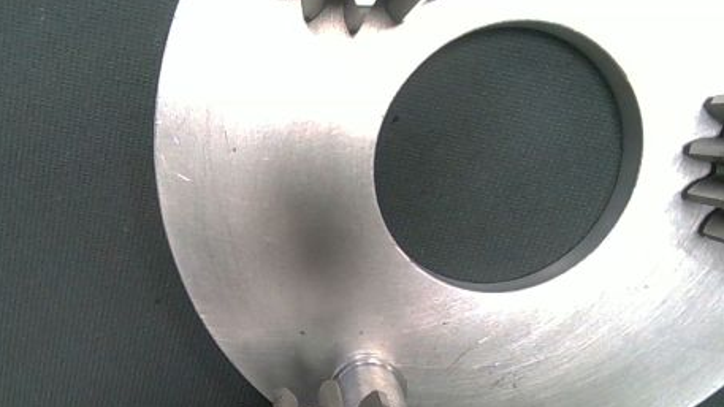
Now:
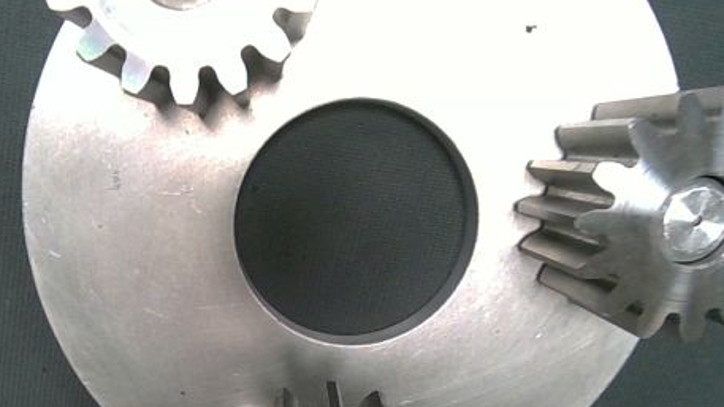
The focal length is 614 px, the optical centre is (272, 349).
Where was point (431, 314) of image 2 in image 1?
[571, 266]
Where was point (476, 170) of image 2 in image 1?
[645, 108]
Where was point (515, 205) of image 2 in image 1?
[685, 147]
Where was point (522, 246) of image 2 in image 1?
[687, 192]
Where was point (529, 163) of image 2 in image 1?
[708, 100]
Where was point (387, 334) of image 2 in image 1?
[521, 285]
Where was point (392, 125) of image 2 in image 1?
[553, 55]
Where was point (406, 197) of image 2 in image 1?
[559, 135]
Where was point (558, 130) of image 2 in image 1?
out of view
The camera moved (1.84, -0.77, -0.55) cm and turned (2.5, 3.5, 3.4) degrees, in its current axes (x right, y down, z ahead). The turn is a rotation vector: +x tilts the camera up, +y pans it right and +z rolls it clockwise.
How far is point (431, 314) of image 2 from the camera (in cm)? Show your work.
In image 1: (571, 266)
Lens distortion: small
Corrected for the turn = (571, 266) rotated by (-2.5, -3.5, -3.4) degrees = (520, 279)
Shift in x = 520 - 431 = 89 px
Pixels from centre = 520 - 272 = 248 px
Depth = (focal length * move right - pixels from centre * move ahead) / shift = (614 * 1.84 - 248 * (-0.55)) / 89 = (1129.76 - (-136.4)) / 89 = 1266.16 / 89 = 14.2 cm
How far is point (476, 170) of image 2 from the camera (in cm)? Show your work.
In image 1: (645, 108)
Lens distortion: small
Corrected for the turn = (645, 108) rotated by (-2.5, -3.5, -3.4) degrees = (577, 126)
Shift in x = 577 - 476 = 101 px
Pixels from centre = 577 - 272 = 305 px
Depth = (focal length * move right - pixels from centre * move ahead) / shift = (614 * 1.84 - 305 * (-0.55)) / 101 = (1129.76 - (-167.75)) / 101 = 1297.51 / 101 = 12.8 cm
